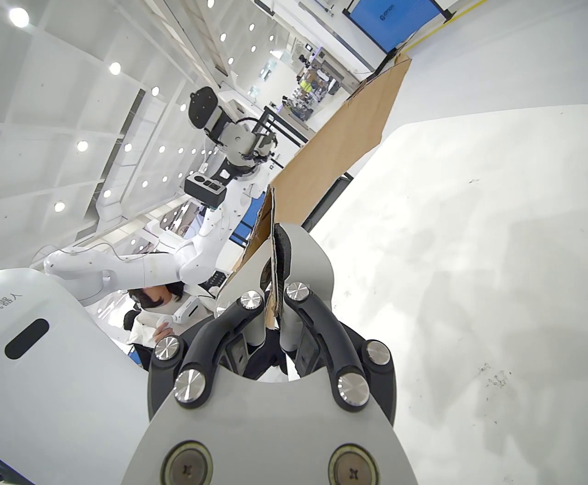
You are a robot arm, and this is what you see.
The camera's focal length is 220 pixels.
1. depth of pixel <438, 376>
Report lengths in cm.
22 cm.
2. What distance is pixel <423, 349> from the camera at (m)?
0.25 m.
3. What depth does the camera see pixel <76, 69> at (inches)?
106 in.
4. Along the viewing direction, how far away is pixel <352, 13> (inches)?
112 in.
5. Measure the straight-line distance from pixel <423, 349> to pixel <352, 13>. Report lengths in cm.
434 cm.
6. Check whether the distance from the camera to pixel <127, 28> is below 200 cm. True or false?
False.
